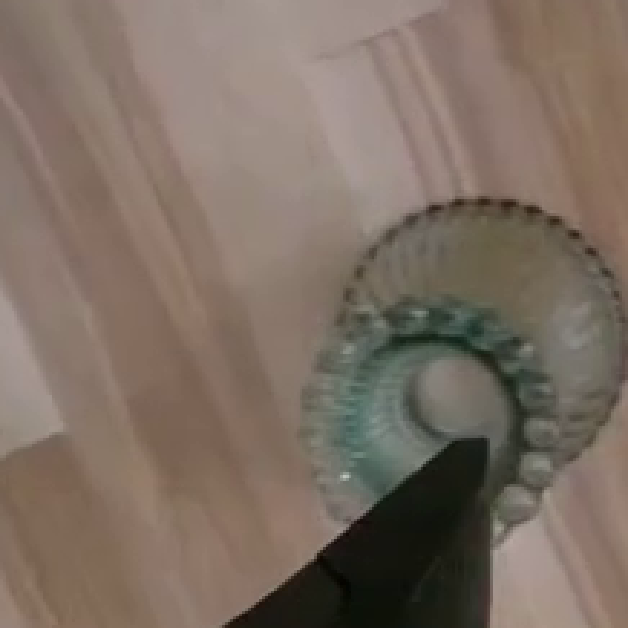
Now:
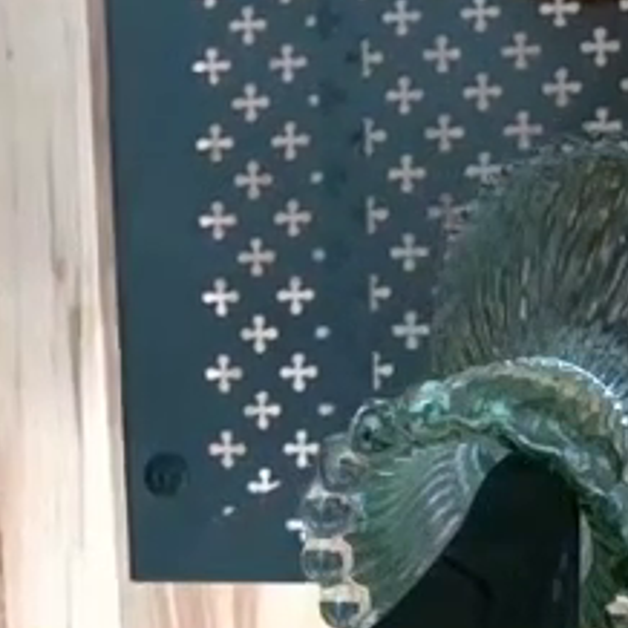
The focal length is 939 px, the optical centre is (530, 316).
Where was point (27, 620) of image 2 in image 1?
out of view
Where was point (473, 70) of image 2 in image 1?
out of view
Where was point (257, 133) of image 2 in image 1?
out of view
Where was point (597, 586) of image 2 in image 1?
on the gripper
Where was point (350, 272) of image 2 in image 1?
out of view
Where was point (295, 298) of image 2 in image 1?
out of view
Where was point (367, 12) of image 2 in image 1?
out of view
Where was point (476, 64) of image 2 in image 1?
out of view
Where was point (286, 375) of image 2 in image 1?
out of view
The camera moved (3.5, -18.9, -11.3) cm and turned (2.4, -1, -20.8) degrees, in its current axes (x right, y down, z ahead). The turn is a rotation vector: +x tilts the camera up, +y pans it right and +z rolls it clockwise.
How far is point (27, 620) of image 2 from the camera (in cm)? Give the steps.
In image 1: out of view, so can't triangulate
Depth: about 34.5 cm
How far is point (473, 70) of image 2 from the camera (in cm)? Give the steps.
In image 1: out of view, so can't triangulate
Depth: about 18.8 cm
